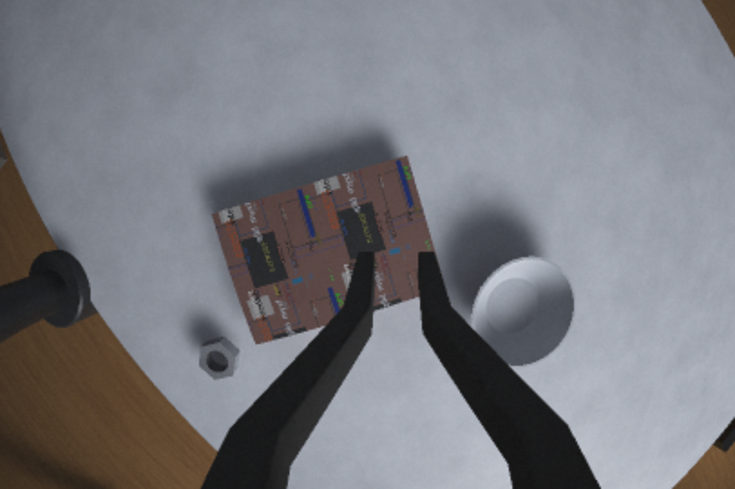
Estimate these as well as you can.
Input: What about the nut, within 220 mm of the jaw tips? Answer yes or no.
Output: no
Input: How far must the fingertips go to be at the book, in mm? Roughly is fine. Reply in plain English.
Output: The gap is 262 mm.
Input: Work out how far left or right the bowl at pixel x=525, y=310 is from the claw. (in mm) Roughly is fine. Reply in plain English.
Output: Probably 144 mm to the right.
Input: State whether the spot at pixel x=134, y=296 appears left or right of the gripper. Reply in plain English.
Output: Hmm, left.
Input: Would the hand remain short of the bowl following a 100 mm forward move along its axis? Answer yes or no.
Output: yes
